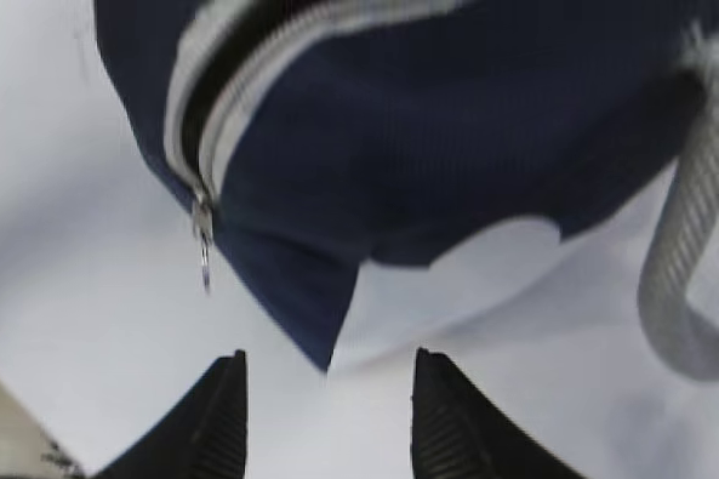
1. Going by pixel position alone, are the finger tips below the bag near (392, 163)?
yes
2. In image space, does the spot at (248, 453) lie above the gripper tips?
no
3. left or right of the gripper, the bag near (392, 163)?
right
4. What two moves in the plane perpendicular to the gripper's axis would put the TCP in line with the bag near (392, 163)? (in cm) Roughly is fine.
1cm to the right; 4cm up
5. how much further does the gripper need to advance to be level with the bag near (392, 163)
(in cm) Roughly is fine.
2cm
